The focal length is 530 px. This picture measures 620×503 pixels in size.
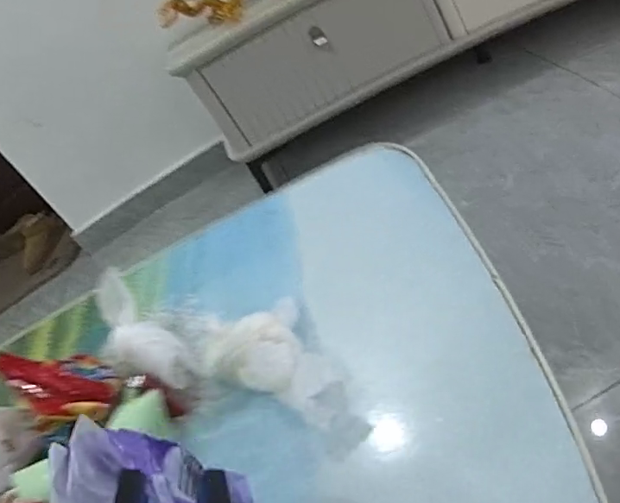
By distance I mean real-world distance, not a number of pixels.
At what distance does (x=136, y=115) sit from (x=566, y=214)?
3.717ft

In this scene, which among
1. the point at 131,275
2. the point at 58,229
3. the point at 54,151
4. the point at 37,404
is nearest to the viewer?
the point at 37,404

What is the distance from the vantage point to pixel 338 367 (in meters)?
0.217

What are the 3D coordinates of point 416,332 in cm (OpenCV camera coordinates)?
(4.4, 3.1, 21.3)

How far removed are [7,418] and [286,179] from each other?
3.756 feet

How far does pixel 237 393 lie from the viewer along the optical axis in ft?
0.754

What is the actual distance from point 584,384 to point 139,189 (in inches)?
52.35

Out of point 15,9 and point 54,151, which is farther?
point 54,151

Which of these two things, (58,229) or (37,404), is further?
(58,229)

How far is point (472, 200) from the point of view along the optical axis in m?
0.992

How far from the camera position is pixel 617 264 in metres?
0.733

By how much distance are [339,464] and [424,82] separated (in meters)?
1.389

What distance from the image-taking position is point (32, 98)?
51.93 inches

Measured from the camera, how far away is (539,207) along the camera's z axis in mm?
897

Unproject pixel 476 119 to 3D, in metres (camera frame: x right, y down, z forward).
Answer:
(0.399, -0.314, 1.183)

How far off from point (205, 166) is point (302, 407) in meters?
1.416

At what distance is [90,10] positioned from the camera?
4.023 feet

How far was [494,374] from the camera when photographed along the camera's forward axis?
0.598 ft

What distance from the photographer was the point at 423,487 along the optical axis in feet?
0.531

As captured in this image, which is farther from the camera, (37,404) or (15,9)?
(15,9)

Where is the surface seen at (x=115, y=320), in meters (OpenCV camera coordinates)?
(-0.104, 0.036, 0.269)

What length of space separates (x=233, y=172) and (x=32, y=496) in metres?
1.397

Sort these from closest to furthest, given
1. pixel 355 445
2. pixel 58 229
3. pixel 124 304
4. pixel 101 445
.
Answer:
pixel 101 445
pixel 355 445
pixel 124 304
pixel 58 229
